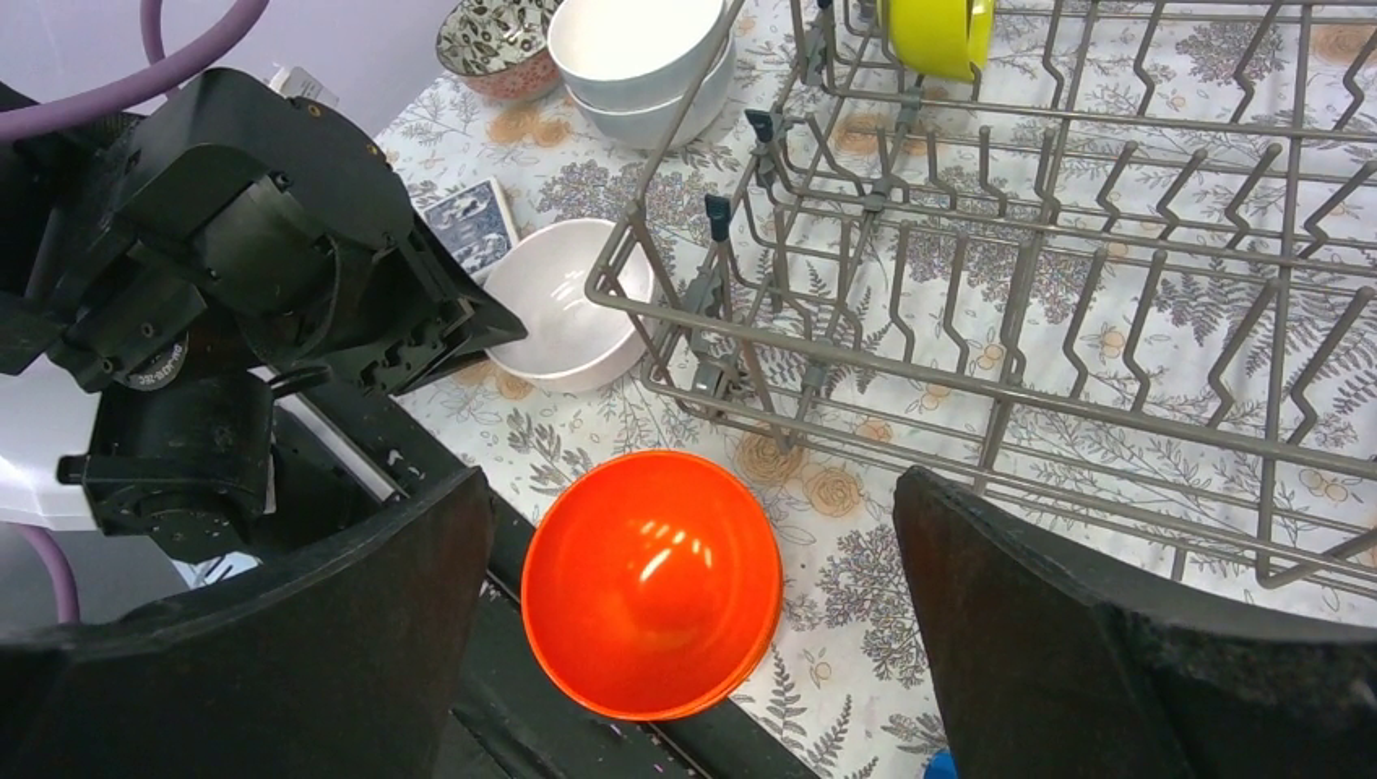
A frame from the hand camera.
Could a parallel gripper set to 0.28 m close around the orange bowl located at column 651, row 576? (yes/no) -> Yes
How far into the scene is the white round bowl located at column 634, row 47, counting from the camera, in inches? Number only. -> 18.9
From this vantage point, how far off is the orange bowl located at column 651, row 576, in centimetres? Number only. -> 32.4
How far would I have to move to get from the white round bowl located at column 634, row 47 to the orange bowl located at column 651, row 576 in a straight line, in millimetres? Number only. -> 360
